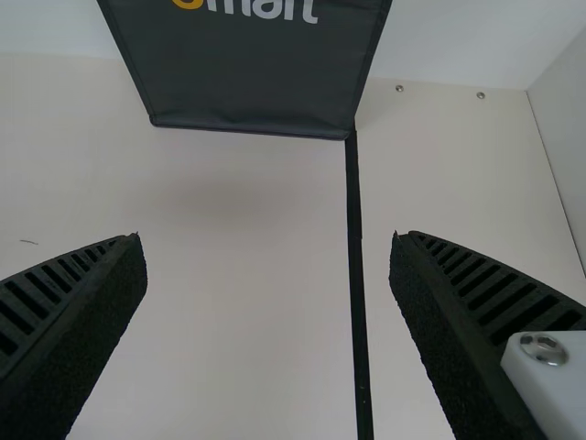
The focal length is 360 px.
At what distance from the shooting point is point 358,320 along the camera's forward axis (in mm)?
432

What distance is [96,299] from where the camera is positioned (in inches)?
3.34

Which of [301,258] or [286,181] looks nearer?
[301,258]

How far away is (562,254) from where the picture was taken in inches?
19.44

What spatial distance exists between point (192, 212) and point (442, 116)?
42.0cm

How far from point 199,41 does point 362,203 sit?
0.29 metres

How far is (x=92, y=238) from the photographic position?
0.45 m

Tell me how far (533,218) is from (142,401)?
1.833 feet

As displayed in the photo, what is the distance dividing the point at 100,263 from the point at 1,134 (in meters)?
0.56

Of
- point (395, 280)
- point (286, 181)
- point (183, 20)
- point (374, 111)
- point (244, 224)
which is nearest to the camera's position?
point (395, 280)

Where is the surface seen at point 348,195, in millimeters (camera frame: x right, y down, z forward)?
(76, -33, 504)

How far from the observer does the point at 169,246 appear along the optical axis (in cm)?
45.2

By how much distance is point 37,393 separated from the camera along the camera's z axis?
0.210ft

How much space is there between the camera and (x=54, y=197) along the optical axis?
1.535 feet

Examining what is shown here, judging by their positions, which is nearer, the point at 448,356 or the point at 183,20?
the point at 448,356

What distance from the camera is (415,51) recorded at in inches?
22.07

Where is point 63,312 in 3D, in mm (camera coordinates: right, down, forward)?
(-50, 20, 77)

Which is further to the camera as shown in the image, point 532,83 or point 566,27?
point 532,83

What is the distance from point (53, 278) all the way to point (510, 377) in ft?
0.33

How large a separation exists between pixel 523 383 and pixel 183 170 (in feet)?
1.61

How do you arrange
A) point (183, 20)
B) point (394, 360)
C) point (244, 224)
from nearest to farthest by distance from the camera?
1. point (183, 20)
2. point (394, 360)
3. point (244, 224)

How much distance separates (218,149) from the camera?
1.701 ft

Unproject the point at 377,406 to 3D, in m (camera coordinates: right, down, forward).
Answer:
(0.093, 0.206, 0.394)
